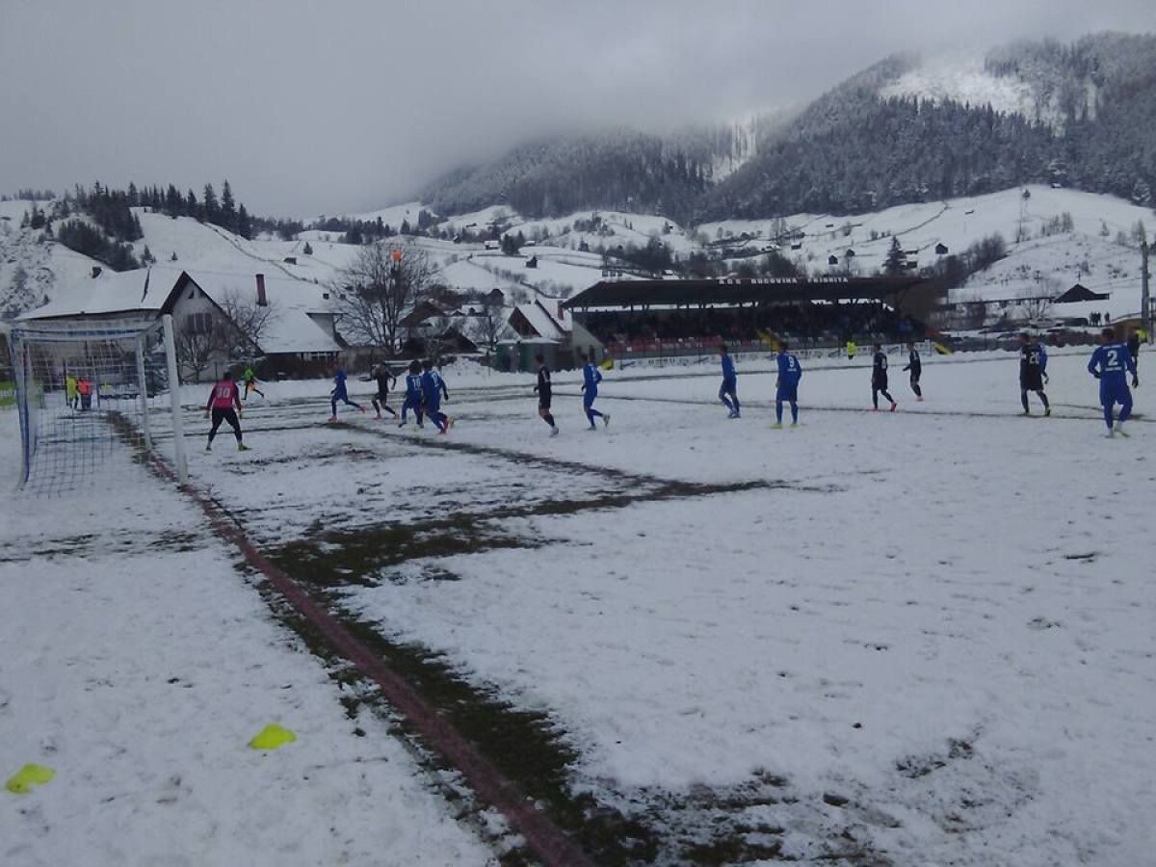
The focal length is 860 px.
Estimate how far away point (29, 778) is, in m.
3.955
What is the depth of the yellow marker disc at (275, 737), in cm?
424.2
